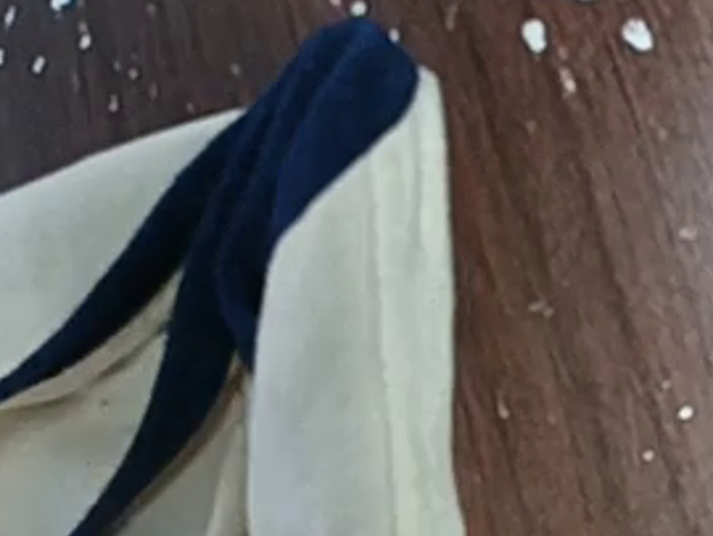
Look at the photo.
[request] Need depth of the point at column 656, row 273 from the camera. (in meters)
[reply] 0.100 m, roughly.
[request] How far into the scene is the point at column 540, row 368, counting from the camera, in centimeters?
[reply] It's about 10.3 cm away.
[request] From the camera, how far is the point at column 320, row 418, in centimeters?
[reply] Close to 7.8 cm.
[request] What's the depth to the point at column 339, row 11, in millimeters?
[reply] 120 mm, roughly.
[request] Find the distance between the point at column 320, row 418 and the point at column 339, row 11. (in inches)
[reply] About 2.5 in.
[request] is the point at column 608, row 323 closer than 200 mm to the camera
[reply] yes
